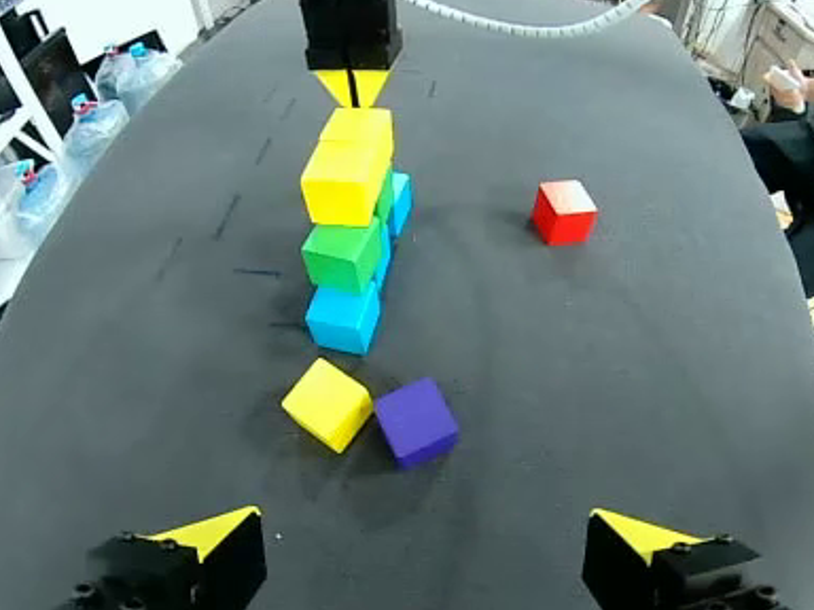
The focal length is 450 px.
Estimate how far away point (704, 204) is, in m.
0.30
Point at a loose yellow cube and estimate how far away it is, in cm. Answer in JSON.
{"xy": [327, 401], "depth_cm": 20.4}
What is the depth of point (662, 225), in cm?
29.2
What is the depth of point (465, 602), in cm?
18.7
